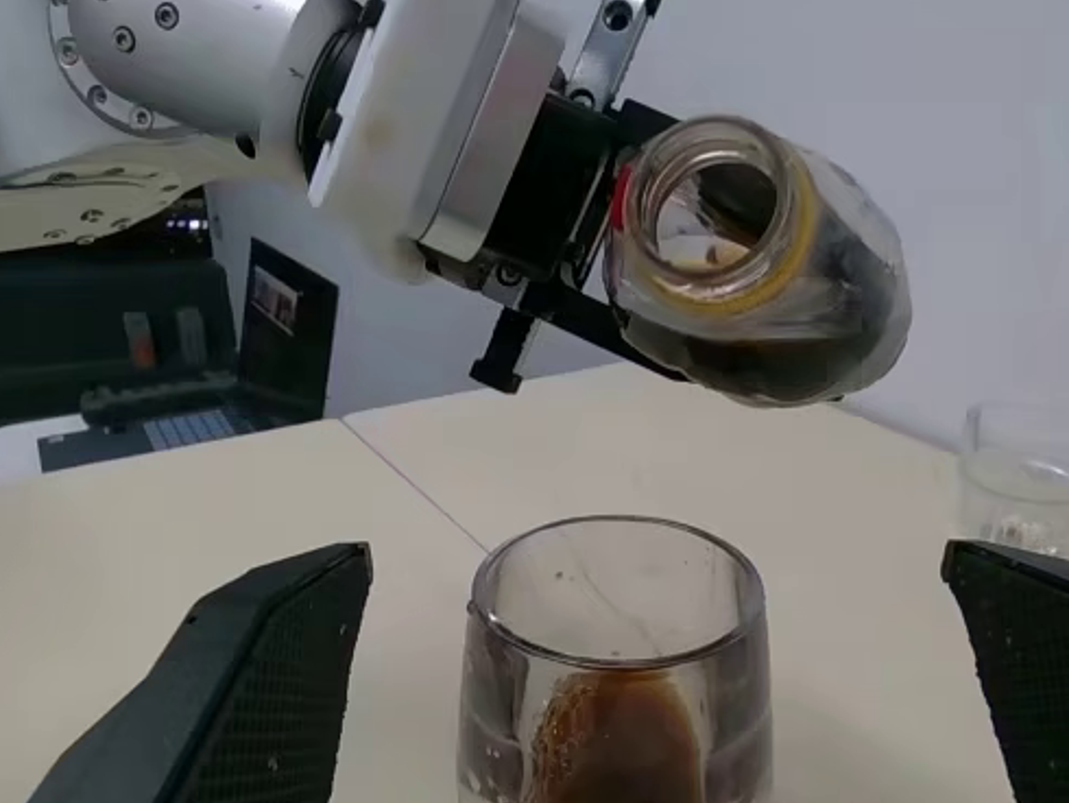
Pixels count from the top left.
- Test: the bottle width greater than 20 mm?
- yes
